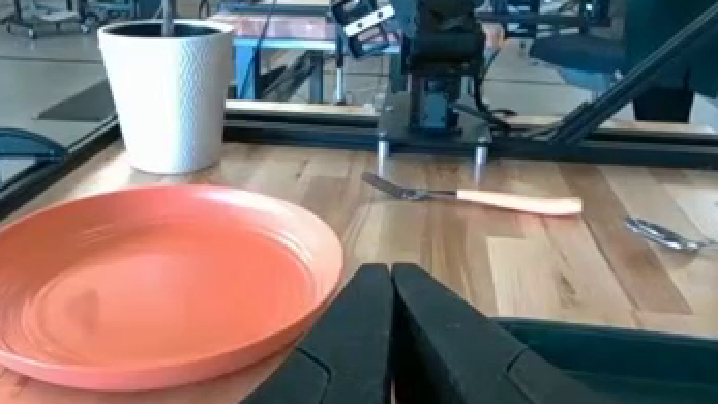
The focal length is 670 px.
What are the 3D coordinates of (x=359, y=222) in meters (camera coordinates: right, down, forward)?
(-0.001, 0.018, 0.589)

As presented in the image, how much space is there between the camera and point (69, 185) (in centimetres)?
64.4

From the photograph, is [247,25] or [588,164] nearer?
[588,164]

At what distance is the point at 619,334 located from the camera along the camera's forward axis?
1.307ft

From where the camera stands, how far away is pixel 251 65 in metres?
2.02

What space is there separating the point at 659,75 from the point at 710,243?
0.23 meters

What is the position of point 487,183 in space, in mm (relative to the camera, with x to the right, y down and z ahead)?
(129, -19, 683)

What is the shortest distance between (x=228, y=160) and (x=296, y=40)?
48.15 inches

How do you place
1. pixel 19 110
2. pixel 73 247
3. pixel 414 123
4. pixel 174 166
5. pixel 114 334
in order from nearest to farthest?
1. pixel 114 334
2. pixel 73 247
3. pixel 174 166
4. pixel 414 123
5. pixel 19 110

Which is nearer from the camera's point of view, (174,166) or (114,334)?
(114,334)

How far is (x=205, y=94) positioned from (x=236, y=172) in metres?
0.09

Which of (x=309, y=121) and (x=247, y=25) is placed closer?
(x=309, y=121)

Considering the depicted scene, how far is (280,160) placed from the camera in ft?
2.42

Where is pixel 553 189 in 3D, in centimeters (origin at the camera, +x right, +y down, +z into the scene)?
(19.3, -1.3, 67.5)

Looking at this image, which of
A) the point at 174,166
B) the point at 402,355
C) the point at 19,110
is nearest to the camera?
the point at 402,355

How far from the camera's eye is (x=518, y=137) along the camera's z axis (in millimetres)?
756

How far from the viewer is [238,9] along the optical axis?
2.04 m

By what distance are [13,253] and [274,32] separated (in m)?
1.53

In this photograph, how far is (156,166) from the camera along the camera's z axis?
26.86 inches

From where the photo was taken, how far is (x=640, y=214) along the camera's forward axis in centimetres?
62.1

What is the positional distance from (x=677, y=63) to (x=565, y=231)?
0.881 ft

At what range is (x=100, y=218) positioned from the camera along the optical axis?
1.720 feet

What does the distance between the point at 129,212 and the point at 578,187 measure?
16.87 inches
